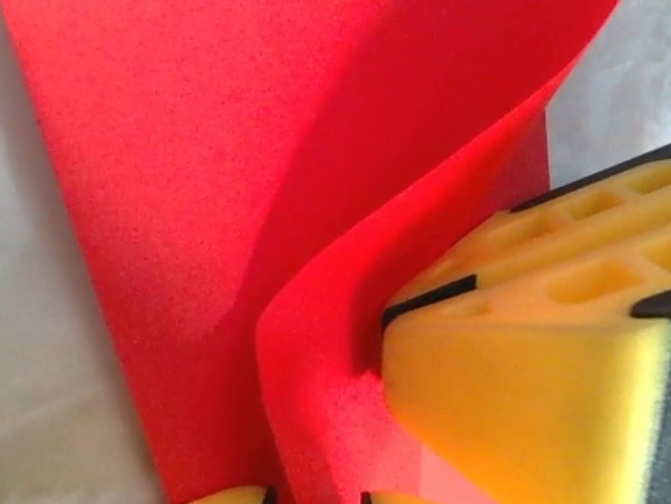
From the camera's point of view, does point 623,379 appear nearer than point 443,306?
Yes

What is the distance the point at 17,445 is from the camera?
0.229ft

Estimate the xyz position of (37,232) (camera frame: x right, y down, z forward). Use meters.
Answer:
(-0.032, -0.002, 0.068)

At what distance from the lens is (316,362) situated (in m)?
0.09

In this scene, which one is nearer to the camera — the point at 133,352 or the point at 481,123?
the point at 133,352

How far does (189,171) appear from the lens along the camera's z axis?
7.8 cm

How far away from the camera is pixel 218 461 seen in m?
0.09

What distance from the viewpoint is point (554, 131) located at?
0.13m

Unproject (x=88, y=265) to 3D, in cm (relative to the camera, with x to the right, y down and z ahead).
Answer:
(-2.8, 0.1, 7.2)

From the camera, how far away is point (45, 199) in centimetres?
6.8

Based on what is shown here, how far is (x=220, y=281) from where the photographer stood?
0.08 metres

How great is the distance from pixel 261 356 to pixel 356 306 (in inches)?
0.69

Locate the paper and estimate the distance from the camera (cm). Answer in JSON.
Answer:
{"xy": [291, 131], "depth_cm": 8.7}

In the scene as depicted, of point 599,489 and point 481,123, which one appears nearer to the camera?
point 599,489

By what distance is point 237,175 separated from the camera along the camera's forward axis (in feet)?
0.27

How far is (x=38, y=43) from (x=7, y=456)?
44 millimetres

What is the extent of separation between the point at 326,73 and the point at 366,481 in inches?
2.49

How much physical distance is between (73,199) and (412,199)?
0.05m
